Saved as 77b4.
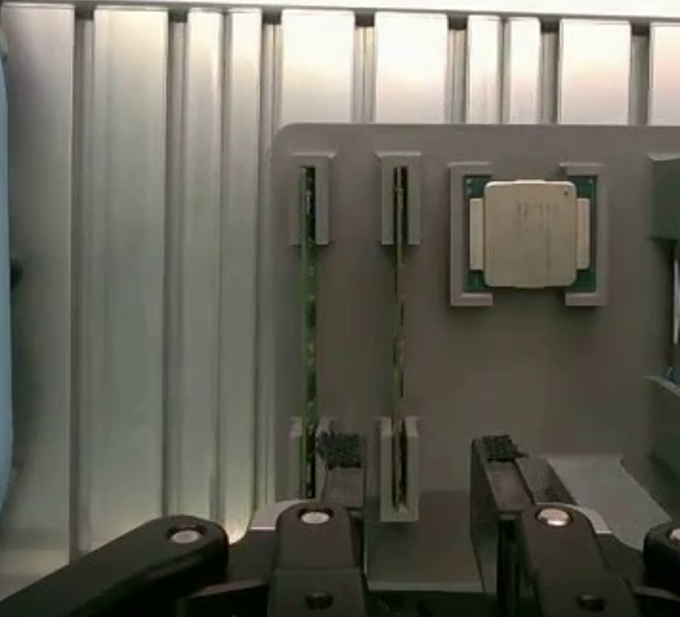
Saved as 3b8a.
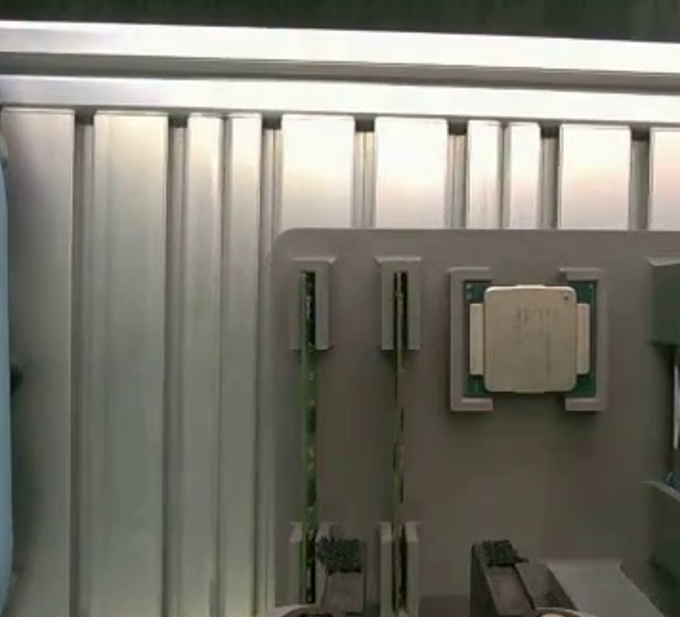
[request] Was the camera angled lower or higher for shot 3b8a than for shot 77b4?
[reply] higher
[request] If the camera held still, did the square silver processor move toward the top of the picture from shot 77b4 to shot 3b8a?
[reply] no
